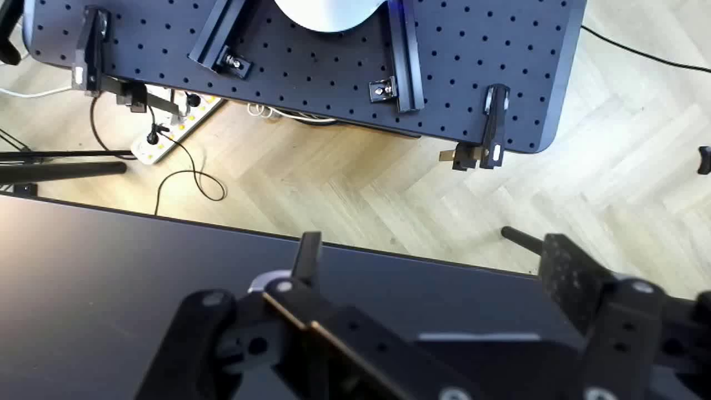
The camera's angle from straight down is 6 degrees.
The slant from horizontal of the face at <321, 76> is 2 degrees.
